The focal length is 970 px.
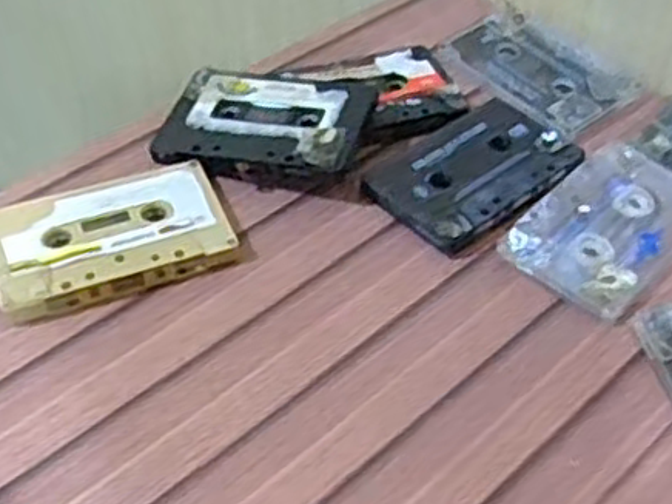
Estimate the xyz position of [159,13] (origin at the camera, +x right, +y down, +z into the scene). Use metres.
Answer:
(-0.159, -0.217, 0.902)

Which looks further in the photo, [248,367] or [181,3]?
[181,3]

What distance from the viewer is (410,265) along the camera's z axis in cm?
44.0

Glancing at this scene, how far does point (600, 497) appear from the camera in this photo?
355 mm

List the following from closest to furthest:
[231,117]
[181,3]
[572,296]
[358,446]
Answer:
1. [358,446]
2. [572,296]
3. [231,117]
4. [181,3]

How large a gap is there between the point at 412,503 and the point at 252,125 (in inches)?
8.19

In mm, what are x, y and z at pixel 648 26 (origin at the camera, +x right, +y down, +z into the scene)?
(169, -122, 511)

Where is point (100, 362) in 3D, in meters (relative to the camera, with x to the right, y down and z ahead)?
(-0.095, 0.045, 0.406)

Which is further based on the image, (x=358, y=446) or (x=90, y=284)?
(x=90, y=284)

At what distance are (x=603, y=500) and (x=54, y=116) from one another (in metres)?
1.01

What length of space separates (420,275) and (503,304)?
40mm

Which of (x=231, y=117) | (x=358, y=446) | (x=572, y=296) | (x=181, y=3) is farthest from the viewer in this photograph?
(x=181, y=3)

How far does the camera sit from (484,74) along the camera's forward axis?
530mm

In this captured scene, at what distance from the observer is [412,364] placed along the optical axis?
1.315ft

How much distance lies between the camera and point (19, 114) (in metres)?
1.30

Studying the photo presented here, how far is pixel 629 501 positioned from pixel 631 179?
175 mm

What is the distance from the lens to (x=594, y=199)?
0.45 metres

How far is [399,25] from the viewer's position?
0.56 meters

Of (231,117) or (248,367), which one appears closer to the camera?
(248,367)

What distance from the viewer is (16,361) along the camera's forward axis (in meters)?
0.41

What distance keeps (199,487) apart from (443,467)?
0.298 ft

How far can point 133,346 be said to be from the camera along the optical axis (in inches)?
16.18
